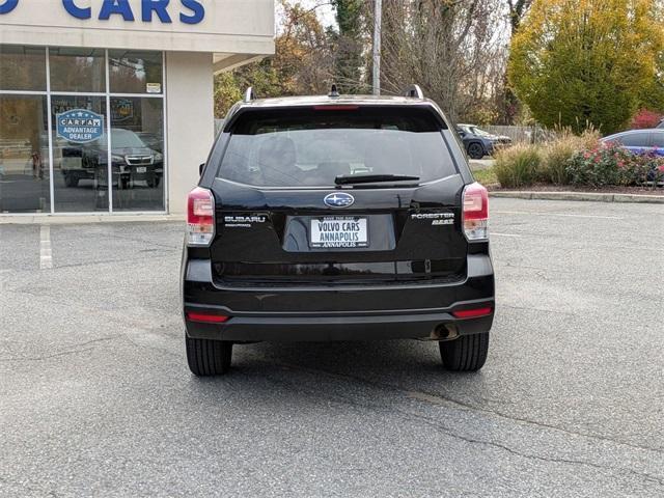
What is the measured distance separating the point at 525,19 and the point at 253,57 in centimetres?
1371

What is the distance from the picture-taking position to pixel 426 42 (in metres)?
23.4

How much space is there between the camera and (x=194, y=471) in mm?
3547

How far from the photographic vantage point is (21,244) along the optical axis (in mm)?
11070

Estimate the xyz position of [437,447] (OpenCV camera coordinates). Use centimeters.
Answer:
(53, 100, 381)

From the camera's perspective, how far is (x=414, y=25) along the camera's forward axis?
78.6 ft

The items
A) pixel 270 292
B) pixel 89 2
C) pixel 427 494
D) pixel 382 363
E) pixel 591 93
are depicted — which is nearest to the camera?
pixel 427 494

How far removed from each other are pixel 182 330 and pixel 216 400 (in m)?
1.71

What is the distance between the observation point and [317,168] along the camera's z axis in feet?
14.4

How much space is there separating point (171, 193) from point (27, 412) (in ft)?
36.8

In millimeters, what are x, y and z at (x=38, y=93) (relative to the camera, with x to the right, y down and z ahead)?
(-5528, -2925, 14320)

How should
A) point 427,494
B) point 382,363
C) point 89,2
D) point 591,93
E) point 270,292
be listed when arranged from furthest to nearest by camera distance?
point 591,93 → point 89,2 → point 382,363 → point 270,292 → point 427,494

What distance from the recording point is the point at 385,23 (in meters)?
25.4

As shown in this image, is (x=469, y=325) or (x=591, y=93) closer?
(x=469, y=325)

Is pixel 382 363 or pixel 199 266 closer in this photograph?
pixel 199 266

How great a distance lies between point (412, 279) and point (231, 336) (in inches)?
42.2

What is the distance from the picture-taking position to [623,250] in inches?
398

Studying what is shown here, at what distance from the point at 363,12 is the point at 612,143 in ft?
64.9

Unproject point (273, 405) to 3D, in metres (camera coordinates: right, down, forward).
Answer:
(-0.34, 0.91, 4.43)

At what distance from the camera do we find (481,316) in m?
4.39

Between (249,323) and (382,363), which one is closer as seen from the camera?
(249,323)

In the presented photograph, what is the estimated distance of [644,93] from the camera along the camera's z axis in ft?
93.5

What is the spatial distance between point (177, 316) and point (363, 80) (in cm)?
3001
